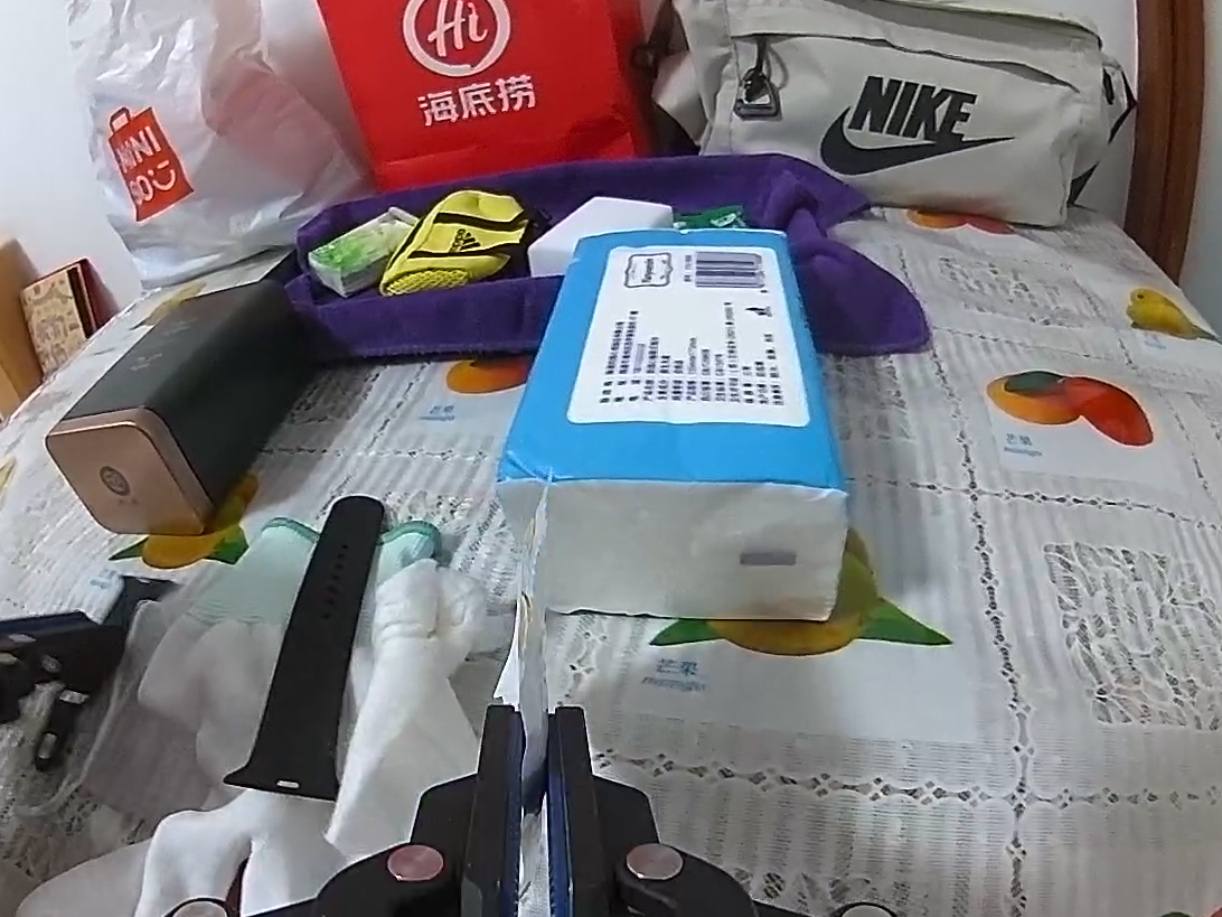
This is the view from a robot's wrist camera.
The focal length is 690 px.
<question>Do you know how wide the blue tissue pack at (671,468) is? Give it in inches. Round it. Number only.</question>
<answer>3</answer>
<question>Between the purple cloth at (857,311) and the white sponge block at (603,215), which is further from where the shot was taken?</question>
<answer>white sponge block</answer>
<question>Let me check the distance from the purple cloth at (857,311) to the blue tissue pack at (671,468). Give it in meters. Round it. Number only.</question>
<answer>0.17</answer>
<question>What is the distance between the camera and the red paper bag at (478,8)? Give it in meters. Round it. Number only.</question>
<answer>0.39</answer>
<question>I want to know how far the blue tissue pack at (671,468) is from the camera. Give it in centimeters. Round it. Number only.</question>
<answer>16</answer>
